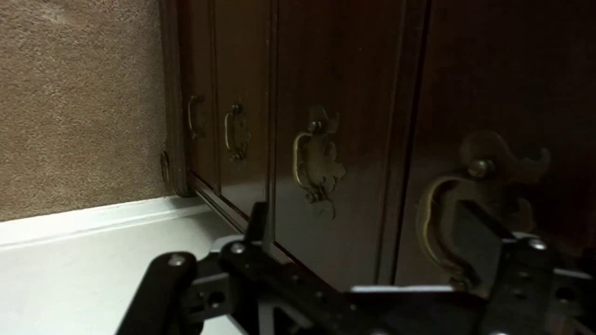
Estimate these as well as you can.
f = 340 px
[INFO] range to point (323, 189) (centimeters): 29.1
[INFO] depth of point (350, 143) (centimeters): 25.5
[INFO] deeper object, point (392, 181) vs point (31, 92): point (31, 92)
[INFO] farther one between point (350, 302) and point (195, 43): point (195, 43)
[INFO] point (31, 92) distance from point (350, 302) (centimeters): 72.7
